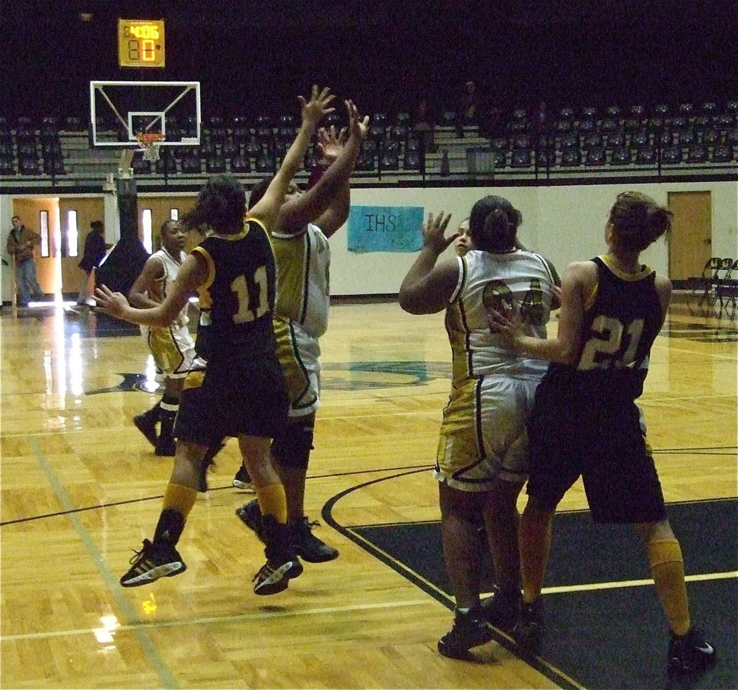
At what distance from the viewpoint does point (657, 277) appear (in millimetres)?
4016

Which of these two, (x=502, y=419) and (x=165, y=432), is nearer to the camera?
(x=502, y=419)

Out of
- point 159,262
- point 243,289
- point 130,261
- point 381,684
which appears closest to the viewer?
point 381,684

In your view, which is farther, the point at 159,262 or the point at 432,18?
the point at 432,18

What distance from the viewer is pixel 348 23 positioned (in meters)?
27.8

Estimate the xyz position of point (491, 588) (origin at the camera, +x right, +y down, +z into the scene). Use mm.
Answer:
(505, 1004, 4902)

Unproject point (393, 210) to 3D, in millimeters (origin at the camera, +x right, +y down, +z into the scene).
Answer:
(532, -2870, 25438)

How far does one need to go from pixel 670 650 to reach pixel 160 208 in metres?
22.7

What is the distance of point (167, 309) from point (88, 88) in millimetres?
24728

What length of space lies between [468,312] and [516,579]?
1025 millimetres

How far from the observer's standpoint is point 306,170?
2589 cm

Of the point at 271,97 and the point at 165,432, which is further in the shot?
the point at 271,97

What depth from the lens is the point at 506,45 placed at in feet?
92.1

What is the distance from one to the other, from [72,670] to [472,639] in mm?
1350

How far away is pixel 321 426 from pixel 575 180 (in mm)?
17723

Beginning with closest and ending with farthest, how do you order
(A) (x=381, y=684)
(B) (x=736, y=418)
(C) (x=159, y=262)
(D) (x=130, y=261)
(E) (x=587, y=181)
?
1. (A) (x=381, y=684)
2. (C) (x=159, y=262)
3. (B) (x=736, y=418)
4. (D) (x=130, y=261)
5. (E) (x=587, y=181)

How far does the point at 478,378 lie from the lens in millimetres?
4203

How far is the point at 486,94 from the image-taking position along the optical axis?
93.0ft

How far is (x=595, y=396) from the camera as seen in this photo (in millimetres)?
3998

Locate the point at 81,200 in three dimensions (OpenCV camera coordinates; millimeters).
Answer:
(-6264, -3155, 25953)

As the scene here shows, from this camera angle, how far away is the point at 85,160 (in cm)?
2628

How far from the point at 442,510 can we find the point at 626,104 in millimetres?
24944

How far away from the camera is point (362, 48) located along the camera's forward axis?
28531mm
